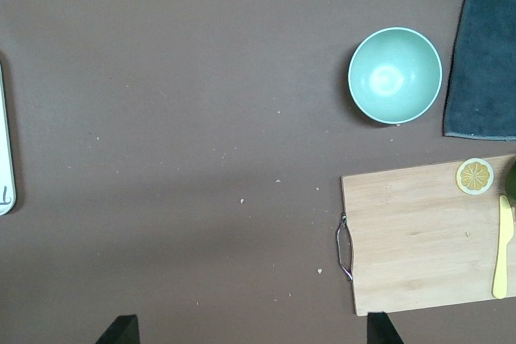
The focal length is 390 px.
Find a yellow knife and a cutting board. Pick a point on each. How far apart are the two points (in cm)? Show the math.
Yellow knife: pixel (499, 291), depth ≈ 62.7 cm
Cutting board: pixel (423, 236), depth ≈ 61.5 cm
Gap across the image ≈ 15.9 cm
Depth gap = 62.7 - 61.5 = 1.2 cm
Total distance = sqrt(gap across the image^2 + depth gap^2) = sqrt(15.9^2 + 1.2^2) = 15.9 cm
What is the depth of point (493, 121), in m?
0.59
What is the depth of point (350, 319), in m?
0.65
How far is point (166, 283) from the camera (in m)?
0.64
